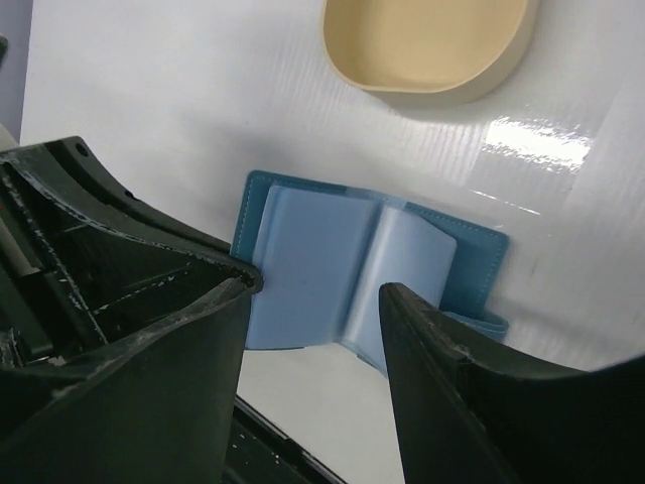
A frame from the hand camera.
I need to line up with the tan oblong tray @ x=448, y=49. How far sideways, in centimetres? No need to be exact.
7 centimetres to the right.

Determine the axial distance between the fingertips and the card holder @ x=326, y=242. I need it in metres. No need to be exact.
0.05 metres.

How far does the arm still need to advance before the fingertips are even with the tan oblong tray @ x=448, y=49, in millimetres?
137 millimetres.

